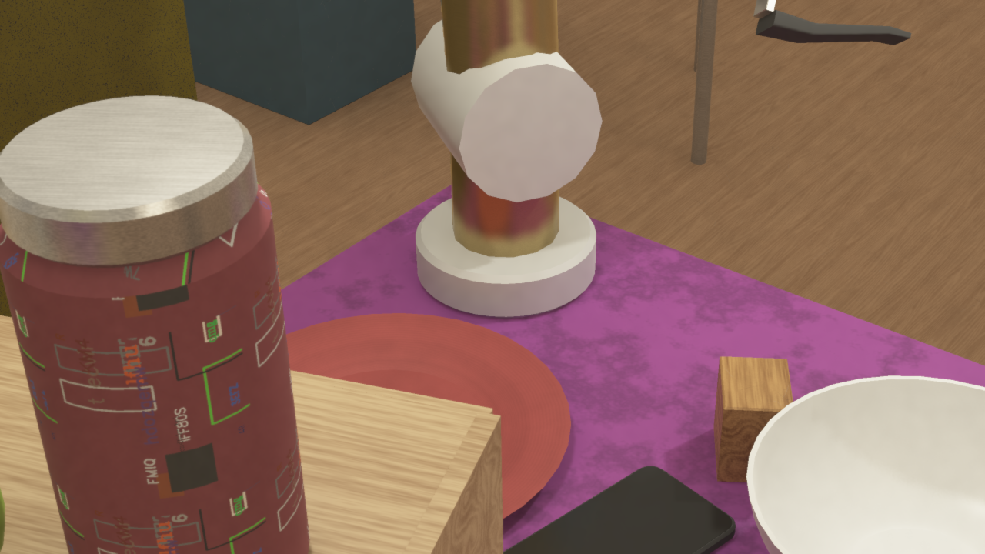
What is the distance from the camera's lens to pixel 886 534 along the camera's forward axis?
0.812 metres

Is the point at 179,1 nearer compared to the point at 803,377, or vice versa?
the point at 803,377

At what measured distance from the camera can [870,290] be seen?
2252 mm

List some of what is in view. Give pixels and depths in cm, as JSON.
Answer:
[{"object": "jar", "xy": [153, 329], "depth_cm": 33.2}]

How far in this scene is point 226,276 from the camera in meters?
0.337

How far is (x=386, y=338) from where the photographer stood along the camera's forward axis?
964mm

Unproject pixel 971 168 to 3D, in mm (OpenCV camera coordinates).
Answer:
(844, -192, 2568)

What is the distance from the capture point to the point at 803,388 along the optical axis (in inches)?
36.60

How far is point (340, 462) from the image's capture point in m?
0.452

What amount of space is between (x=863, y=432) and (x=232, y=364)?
22.06 inches

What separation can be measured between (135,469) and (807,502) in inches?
20.95

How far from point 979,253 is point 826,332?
1465mm

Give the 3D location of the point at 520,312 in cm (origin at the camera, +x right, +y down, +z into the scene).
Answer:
(1.9, 2.4, 99.5)

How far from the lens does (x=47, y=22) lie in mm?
1223

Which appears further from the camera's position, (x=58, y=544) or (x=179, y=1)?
(x=179, y=1)

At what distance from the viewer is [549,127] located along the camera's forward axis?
93.7 centimetres

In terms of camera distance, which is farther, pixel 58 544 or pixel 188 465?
pixel 58 544

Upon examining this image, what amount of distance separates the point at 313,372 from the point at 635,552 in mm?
256
